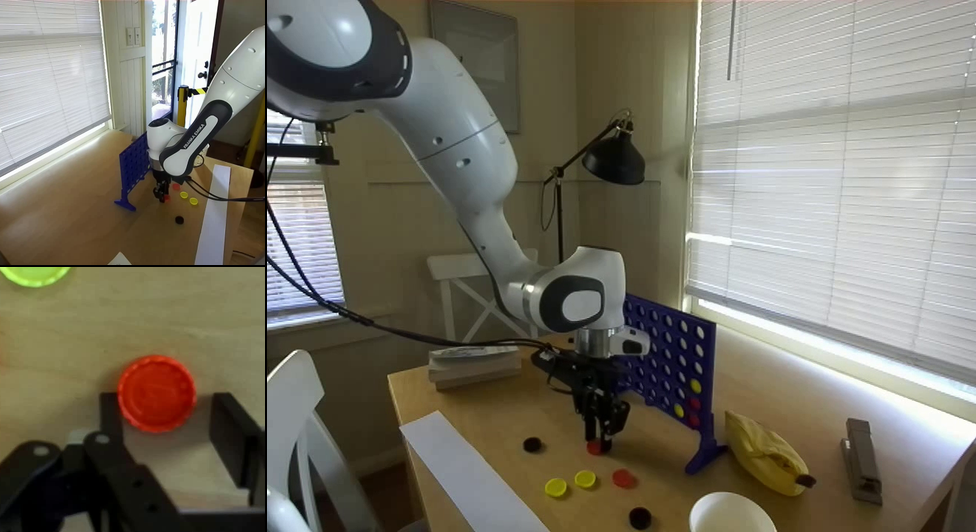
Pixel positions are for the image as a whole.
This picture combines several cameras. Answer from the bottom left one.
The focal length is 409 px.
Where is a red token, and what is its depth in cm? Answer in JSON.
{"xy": [157, 393], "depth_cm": 16.7}
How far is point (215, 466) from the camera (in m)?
0.179
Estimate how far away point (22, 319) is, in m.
0.165
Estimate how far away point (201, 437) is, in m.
0.176
